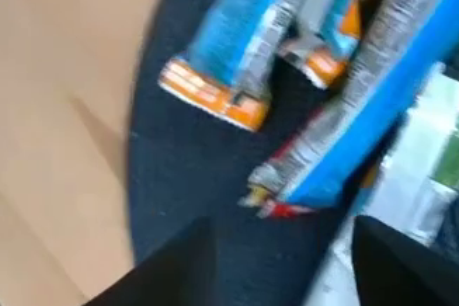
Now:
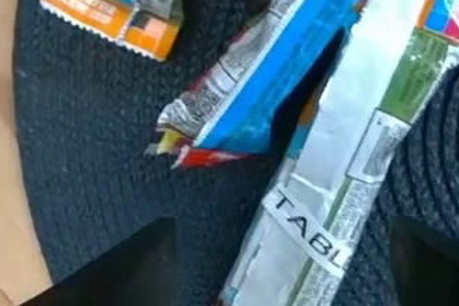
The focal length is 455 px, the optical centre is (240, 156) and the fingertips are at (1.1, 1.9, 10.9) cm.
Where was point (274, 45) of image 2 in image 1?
[349, 127]
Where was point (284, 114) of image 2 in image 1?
[352, 179]
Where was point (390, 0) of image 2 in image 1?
[440, 90]
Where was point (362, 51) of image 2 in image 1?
[417, 130]
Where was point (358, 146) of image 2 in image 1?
[413, 207]
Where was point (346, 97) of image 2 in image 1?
[404, 167]
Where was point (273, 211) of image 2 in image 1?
[339, 256]
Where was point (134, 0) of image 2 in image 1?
[234, 85]
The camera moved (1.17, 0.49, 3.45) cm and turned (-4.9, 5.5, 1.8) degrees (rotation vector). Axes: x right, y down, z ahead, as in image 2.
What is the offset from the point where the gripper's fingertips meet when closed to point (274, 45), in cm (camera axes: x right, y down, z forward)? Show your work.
Match in image 1: (349, 127)
Lens distortion: small
With the camera's turn undone = (349, 127) rotated by (4.9, -5.5, -1.8) degrees = (303, 86)
Parallax in y = 86 - 45 = 41 px
Pixels from centre = 86 - 156 = -70 px
Depth = (focal length * move down - pixels from centre * move ahead) / parallax = (455 * 0.49 - (-70) * 3.45) / 41 = (222.95 - (-241.5)) / 41 = 464.45 / 41 = 11.3 cm
Right of the camera = (x - centre x) * depth / focal length = (274 - 240) * 11.3 / 455 = 0.8 cm
Down from the camera = (y - centre y) * depth / focal length = (45 - 156) * 11.3 / 455 = -2.8 cm
From the fingertips = (right, down, depth) - fingertips = (0.8, -2.8, 11.3) - (1.1, 1.9, 10.9) = (-0.3, -4.7, 0.4) cm
Between the fingers? no
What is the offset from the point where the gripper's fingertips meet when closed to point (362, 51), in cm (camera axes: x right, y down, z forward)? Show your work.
Match in image 1: (417, 130)
Lens distortion: small
With the camera's turn undone = (417, 130) rotated by (4.9, -5.5, -1.8) degrees = (368, 87)
Parallax in y = 87 - 51 = 36 px
Pixels from centre = 87 - 156 = -69 px
Depth = (focal length * move down - pixels from centre * move ahead) / parallax = (455 * 0.49 - (-69) * 3.45) / 36 = (222.95 - (-238.05)) / 36 = 461 / 36 = 12.8 cm
Right of the camera = (x - centre x) * depth / focal length = (362 - 240) * 12.8 / 455 = 3.4 cm
Down from the camera = (y - centre y) * depth / focal length = (51 - 156) * 12.8 / 455 = -3.0 cm
From the fingertips = (right, down, depth) - fingertips = (3.4, -3.0, 12.8) - (1.1, 1.9, 10.9) = (2.3, -4.9, 1.9) cm
Between the fingers? no
